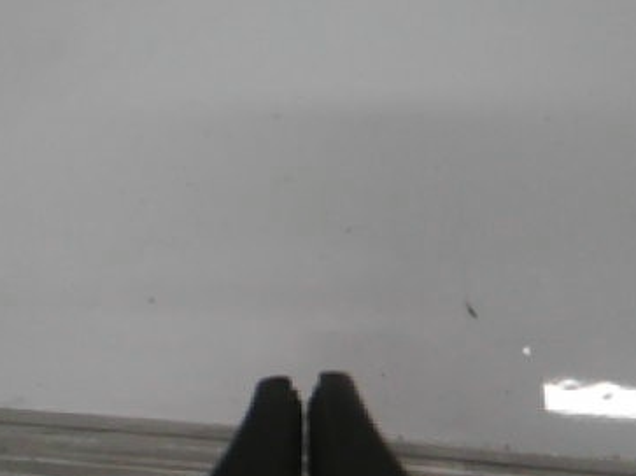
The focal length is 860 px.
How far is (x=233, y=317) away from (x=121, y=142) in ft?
0.15

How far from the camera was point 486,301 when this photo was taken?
0.580ft

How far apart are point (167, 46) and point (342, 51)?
1.49 inches

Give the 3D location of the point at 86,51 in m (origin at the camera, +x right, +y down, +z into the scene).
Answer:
(-0.050, -0.041, 0.185)

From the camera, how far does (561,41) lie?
0.17 metres

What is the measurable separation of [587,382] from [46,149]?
124mm

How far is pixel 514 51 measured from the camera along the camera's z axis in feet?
0.57

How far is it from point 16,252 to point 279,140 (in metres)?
0.06

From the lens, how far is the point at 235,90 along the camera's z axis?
0.18 meters

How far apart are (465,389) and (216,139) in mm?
74

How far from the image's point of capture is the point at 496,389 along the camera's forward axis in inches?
6.95

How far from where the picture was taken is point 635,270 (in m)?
0.17

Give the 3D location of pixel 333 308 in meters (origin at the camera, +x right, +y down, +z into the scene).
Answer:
(0.003, 0.015, 0.181)

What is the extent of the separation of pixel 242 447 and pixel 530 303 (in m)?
0.10

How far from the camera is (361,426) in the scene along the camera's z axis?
0.319ft

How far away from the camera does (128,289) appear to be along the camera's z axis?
185 mm

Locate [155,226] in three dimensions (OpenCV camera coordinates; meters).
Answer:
(-0.035, -0.002, 0.184)

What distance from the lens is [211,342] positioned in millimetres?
183
